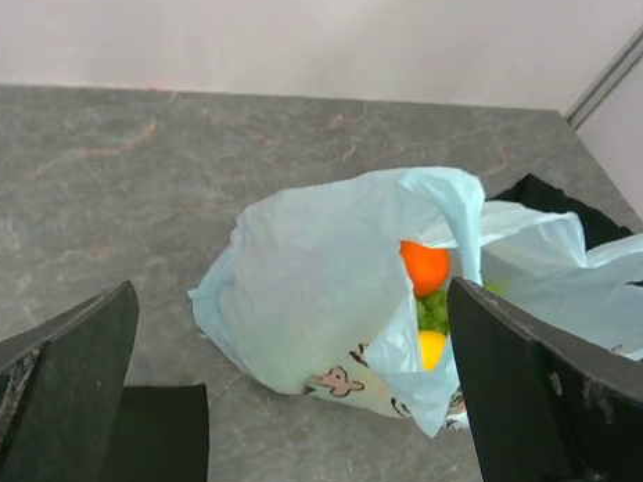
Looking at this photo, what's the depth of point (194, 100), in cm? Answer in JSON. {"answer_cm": 73.7}
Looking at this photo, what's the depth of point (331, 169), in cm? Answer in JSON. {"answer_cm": 74.2}
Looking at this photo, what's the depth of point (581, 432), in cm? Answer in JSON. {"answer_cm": 8.3}
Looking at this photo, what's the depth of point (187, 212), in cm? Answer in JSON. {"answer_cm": 62.3}
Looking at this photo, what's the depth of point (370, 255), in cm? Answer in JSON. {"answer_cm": 31.5}
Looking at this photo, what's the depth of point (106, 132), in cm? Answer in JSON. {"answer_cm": 65.5}
